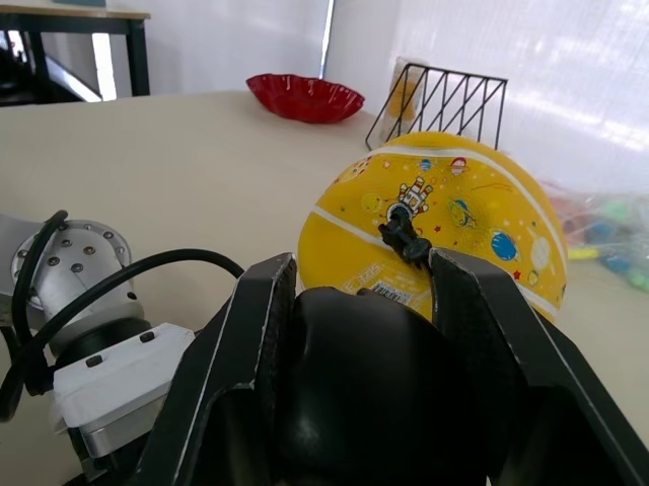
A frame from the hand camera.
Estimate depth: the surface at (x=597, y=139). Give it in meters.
0.659 m
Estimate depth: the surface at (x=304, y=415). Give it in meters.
0.064 m
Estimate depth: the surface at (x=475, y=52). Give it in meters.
0.764 m
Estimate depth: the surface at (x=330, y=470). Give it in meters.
0.060 m
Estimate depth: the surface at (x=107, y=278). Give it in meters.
0.174 m
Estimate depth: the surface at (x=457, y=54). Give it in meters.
0.788 m
